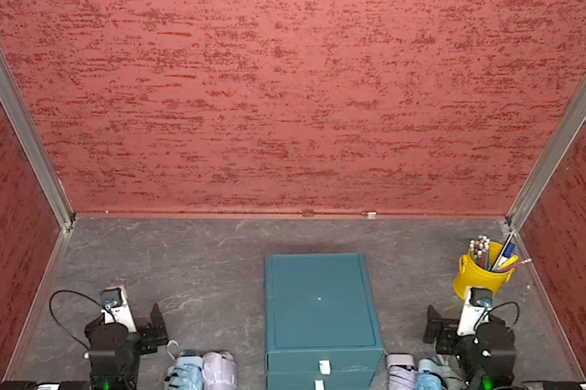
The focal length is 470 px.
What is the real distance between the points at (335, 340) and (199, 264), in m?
0.494
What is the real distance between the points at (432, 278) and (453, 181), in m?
0.261
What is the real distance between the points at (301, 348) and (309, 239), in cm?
48.6
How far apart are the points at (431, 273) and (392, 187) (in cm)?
24.3
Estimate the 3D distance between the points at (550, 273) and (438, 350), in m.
0.502
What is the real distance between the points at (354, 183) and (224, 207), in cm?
34.6
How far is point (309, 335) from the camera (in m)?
0.756
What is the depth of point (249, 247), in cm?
116.6
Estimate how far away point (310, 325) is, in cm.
76.6
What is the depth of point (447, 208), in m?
1.262
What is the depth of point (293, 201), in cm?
124.2
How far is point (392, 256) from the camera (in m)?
1.158
